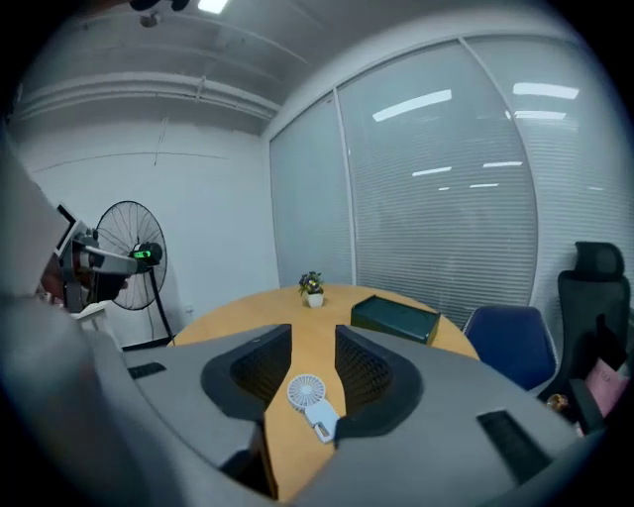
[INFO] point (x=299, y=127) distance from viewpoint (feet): 4.3
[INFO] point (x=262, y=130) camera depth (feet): 6.0
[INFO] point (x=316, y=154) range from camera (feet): 4.0
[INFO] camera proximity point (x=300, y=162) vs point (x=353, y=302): point (x=353, y=302)
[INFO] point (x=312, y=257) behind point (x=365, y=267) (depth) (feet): 1.2
